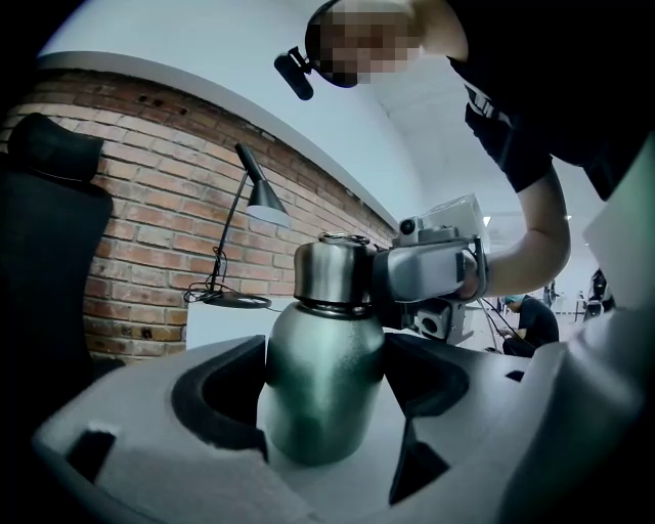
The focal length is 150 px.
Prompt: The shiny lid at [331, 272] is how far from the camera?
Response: ~7.8 cm

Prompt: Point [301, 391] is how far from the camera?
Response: ~6.6 cm

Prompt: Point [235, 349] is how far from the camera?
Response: ~6.4 cm

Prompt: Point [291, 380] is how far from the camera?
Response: ~6.9 cm

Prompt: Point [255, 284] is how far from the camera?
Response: ~56.3 cm

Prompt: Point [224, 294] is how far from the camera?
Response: ~41.0 cm

